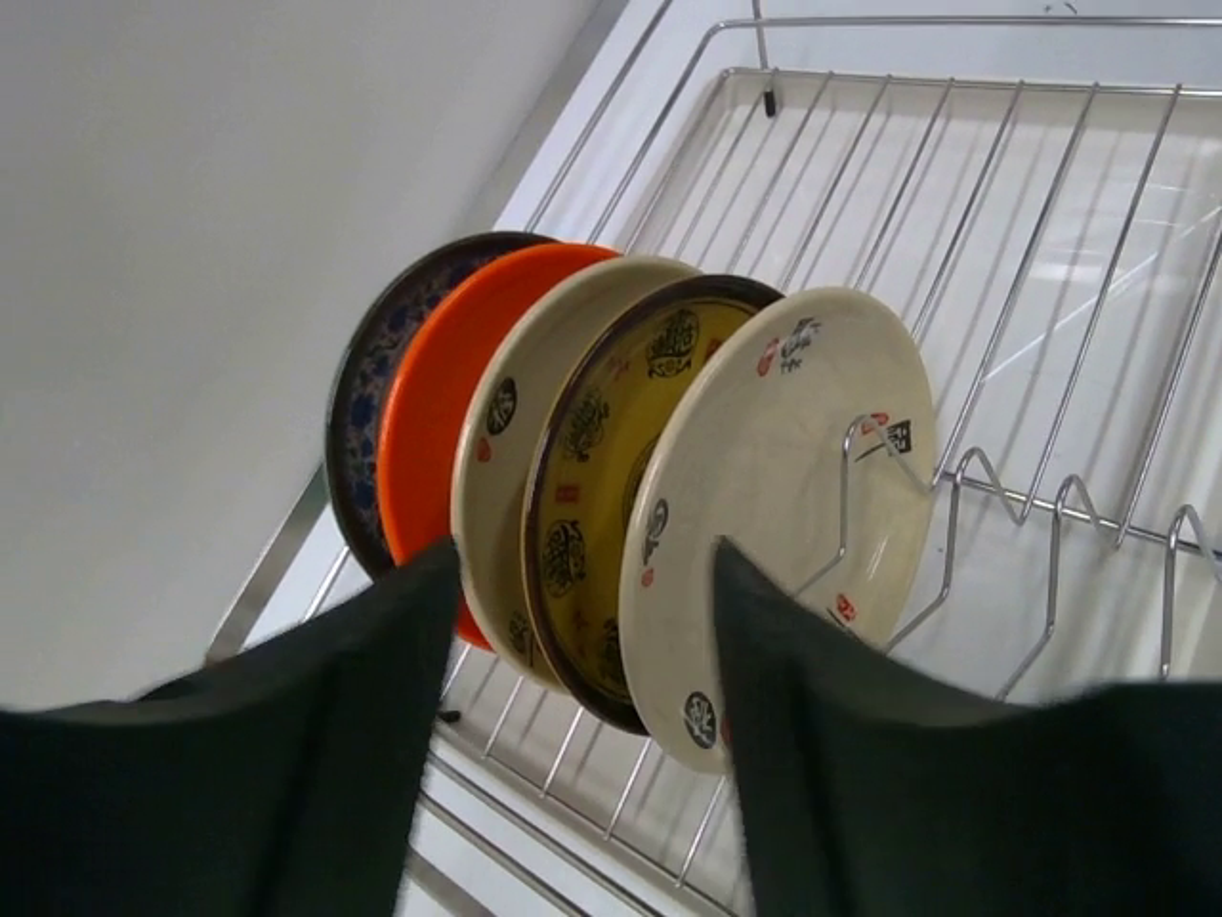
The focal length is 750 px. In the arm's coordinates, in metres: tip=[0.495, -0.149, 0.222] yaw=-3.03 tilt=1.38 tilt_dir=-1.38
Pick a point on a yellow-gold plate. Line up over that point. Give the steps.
Yellow-gold plate: pixel (613, 405)
Spot straight below the gripper: (669, 621)
Gap right in the picture ≈ -0.015 m
Gap up in the picture ≈ 0.067 m
Picture right, in the arm's axes = (cos(yaw), sin(yaw)) = (cos(-3.03), sin(-3.03)) = (-0.994, -0.111)
Picture up, in the arm's axes = (-sin(yaw), cos(yaw)) = (0.111, -0.994)
Move = gap right × picture right + gap up × picture up = -0.015 × (-0.994, -0.111) + 0.067 × (0.111, -0.994) = (0.022, -0.065) m
New position = tip + move = (0.495, -0.149) + (0.022, -0.065) = (0.517, -0.214) m
Distance to move = √(0.022² + (-0.065)²) = 0.069 m
Already lined up (within 0.02 m)? 0.069 ≥ 0.02, so no
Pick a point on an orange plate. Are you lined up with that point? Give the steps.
Orange plate: pixel (440, 373)
Spot straight below the gripper: (669, 621)
Gap right in the picture ≈ -0.064 m
Gap up in the picture ≈ 0.078 m
Picture right, in the arm's axes = (cos(yaw), sin(yaw)) = (cos(-3.03), sin(-3.03)) = (-0.994, -0.111)
Picture up, in the arm's axes = (-sin(yaw), cos(yaw)) = (0.111, -0.994)
Move = gap right × picture right + gap up × picture up = -0.064 × (-0.994, -0.111) + 0.078 × (0.111, -0.994) = (0.072, -0.070) m
New position = tip + move = (0.495, -0.149) + (0.072, -0.070) = (0.567, -0.219) m
Distance to move = √(0.072² + (-0.070)²) = 0.100 m
Lined up (within 0.02 m)? 0.100 ≥ 0.02, so no
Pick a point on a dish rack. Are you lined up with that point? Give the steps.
Dish rack: pixel (1033, 220)
Spot straight below the gripper: (669, 621)
Gap right in the picture ≈ 0.138 m
Gap up in the picture ≈ 0.201 m
Picture right, in the arm's axes = (cos(yaw), sin(yaw)) = (cos(-3.03), sin(-3.03)) = (-0.994, -0.111)
Picture up, in the arm's axes = (-sin(yaw), cos(yaw)) = (0.111, -0.994)
Move = gap right × picture right + gap up × picture up = 0.138 × (-0.994, -0.111) + 0.201 × (0.111, -0.994) = (-0.115, -0.215) m
New position = tip + move = (0.495, -0.149) + (-0.115, -0.215) = (0.380, -0.364) m
Distance to move = √((-0.115)² + (-0.215)²) = 0.244 m
Lined up (within 0.02 m)? 0.244 ≥ 0.02, so no
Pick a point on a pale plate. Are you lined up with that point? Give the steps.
Pale plate: pixel (745, 467)
Spot straight below the gripper: (669, 621)
Gap right in the picture ≈ 0.021 m
Gap up in the picture ≈ 0.046 m
Picture right, in the arm's axes = (cos(yaw), sin(yaw)) = (cos(-3.03), sin(-3.03)) = (-0.994, -0.111)
Picture up, in the arm's axes = (-sin(yaw), cos(yaw)) = (0.111, -0.994)
Move = gap right × picture right + gap up × picture up = 0.021 × (-0.994, -0.111) + 0.046 × (0.111, -0.994) = (-0.016, -0.048) m
New position = tip + move = (0.495, -0.149) + (-0.016, -0.048) = (0.479, -0.197) m
Distance to move = √((-0.016)² + (-0.048)²) = 0.051 m
Lined up (within 0.02 m)? 0.051 ≥ 0.02, so no
